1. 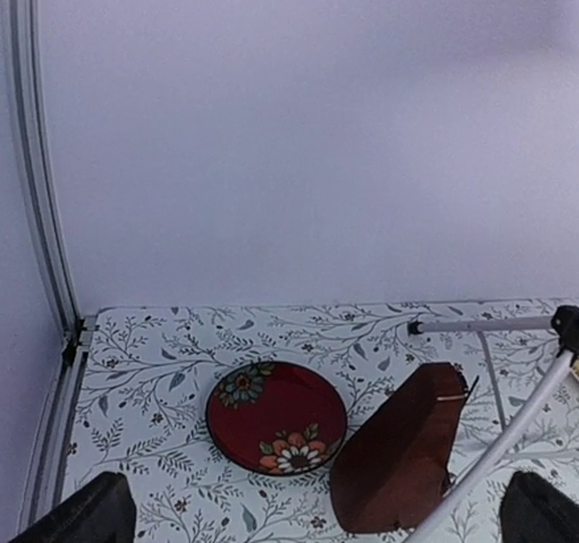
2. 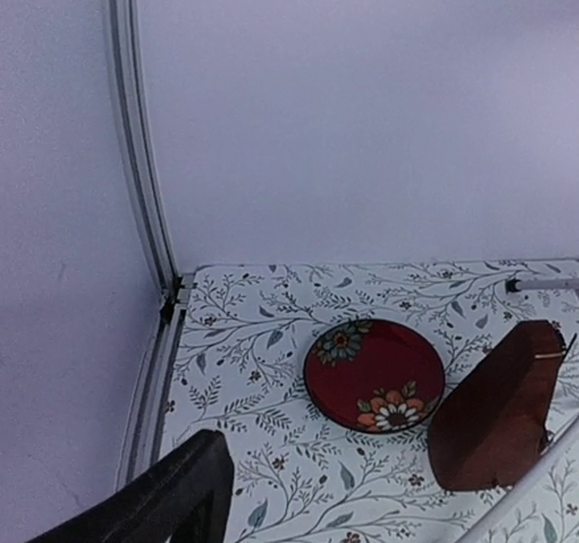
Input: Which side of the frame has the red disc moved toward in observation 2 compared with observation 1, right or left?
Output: right
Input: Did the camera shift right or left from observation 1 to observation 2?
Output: left
